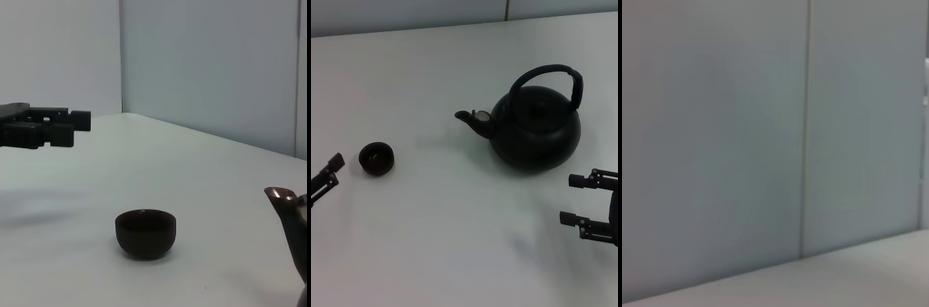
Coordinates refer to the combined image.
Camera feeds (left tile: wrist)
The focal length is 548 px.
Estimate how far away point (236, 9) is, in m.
0.752
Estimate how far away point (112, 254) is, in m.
0.458
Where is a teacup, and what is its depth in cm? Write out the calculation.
Pixel: (145, 233)
Opposite edges: (116, 234), (175, 234)
Apparent size = 175 - 116 = 59 px
Real size ≈ 4.8 cm
Depth = focal length · real size / apparent size = 548 · 4.8 / 59 = 44.6 cm
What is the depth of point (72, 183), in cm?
64.4
